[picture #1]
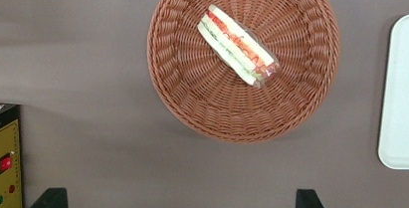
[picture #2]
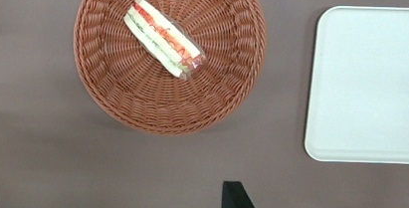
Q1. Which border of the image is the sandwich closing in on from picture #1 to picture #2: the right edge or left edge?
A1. left edge

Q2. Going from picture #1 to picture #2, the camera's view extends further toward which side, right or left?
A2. right

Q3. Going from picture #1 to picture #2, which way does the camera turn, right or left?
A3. right

